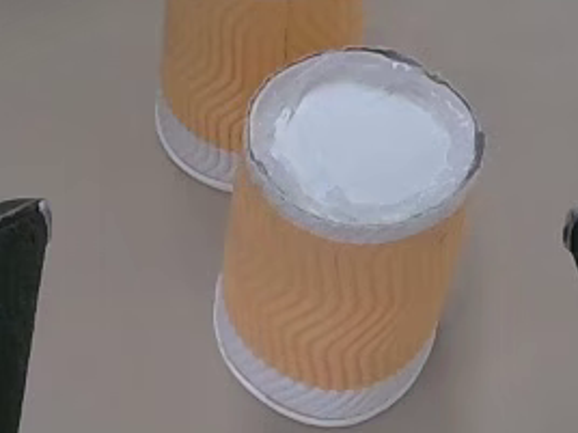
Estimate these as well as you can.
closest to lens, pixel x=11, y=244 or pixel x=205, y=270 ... Pixel x=11, y=244.
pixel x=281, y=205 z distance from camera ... 0.19 m.
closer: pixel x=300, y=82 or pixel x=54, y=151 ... Pixel x=300, y=82.
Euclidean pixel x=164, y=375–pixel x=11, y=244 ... 0.16 m.
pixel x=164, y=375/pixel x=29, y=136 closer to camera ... Pixel x=164, y=375.
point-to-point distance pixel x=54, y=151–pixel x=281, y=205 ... 0.12 m.
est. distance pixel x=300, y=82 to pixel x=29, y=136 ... 0.13 m.
